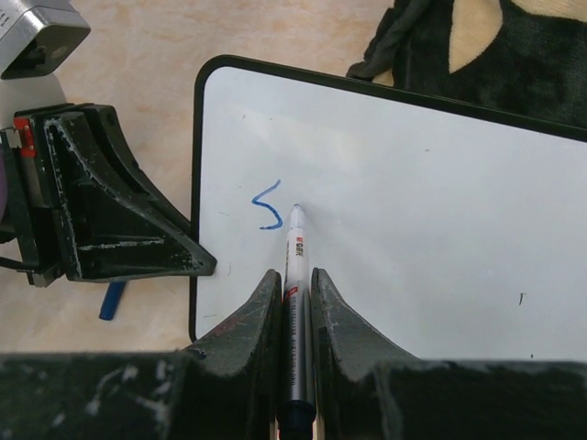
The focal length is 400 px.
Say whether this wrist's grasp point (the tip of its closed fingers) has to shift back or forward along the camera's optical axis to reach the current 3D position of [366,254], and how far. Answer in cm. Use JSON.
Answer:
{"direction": "forward", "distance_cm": 6.2}

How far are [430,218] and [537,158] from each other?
0.05 metres

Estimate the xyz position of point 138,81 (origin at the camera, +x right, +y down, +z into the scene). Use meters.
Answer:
(-0.192, -0.172, 0.498)

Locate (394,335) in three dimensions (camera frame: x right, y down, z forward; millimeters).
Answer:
(58, 66, 222)

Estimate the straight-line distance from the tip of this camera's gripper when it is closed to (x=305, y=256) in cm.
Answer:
1.7

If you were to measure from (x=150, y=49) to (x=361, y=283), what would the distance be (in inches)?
18.21

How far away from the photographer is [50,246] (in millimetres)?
237

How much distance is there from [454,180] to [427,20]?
21.7cm

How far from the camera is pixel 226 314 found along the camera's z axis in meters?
0.27

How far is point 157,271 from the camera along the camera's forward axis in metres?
0.25

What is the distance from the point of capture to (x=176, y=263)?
25.1cm

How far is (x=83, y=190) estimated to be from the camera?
9.20 inches

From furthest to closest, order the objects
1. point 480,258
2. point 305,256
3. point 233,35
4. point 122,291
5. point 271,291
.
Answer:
point 233,35 → point 122,291 → point 480,258 → point 305,256 → point 271,291

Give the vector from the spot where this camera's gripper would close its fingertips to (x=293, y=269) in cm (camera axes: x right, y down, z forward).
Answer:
(-0.2, -0.3, 0.3)

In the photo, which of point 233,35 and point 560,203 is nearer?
point 560,203

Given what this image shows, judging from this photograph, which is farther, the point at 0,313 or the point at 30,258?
the point at 0,313

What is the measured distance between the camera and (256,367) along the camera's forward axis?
0.07m

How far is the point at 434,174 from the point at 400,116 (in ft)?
0.10

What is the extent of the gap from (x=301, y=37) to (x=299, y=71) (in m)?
0.36

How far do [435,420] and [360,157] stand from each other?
0.17 m

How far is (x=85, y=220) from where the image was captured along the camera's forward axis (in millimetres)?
240

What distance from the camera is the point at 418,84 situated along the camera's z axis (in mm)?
361

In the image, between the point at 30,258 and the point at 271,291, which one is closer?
the point at 271,291

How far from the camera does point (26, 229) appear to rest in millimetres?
224

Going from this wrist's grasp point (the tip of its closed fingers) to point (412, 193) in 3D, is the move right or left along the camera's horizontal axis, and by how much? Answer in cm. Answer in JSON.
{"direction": "right", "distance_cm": 5.5}

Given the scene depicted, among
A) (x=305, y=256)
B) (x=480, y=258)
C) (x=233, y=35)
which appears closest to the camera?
(x=305, y=256)

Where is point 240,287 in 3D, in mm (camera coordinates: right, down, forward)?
(-34, 44, 258)
